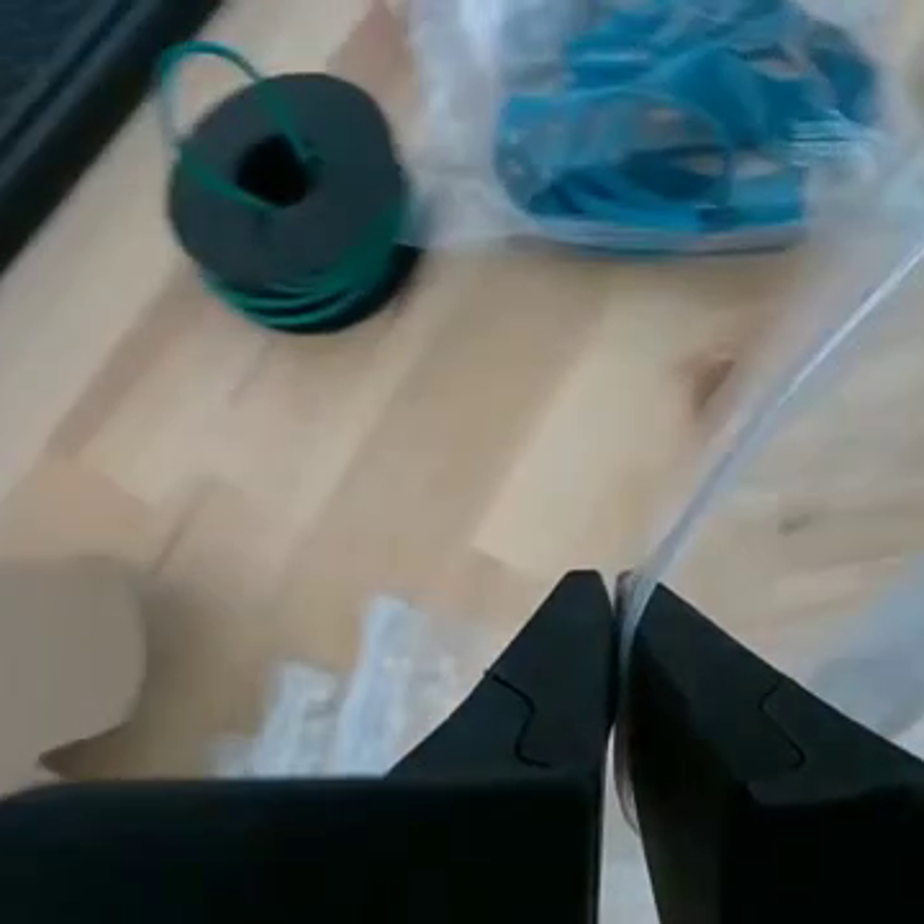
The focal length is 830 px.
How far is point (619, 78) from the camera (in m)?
0.23
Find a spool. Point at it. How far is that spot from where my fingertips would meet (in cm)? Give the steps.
Where the fingertips would meet: at (615, 614), depth: about 11.0 cm
Spool: at (288, 193), depth: about 24.1 cm
Forward = object depth - fingertip depth = 24.1 - 11.0 = 13.1 cm
Right of the fingertips: about -8.3 cm
Down from the fingertips: about -9.9 cm
Total distance = sqrt(forward^2 + right^2 + down^2) = sqrt(13.1^2 + (-8.3)^2 + (-9.9)^2) = 18.4 cm
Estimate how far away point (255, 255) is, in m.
0.23
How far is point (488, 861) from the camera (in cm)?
3.6
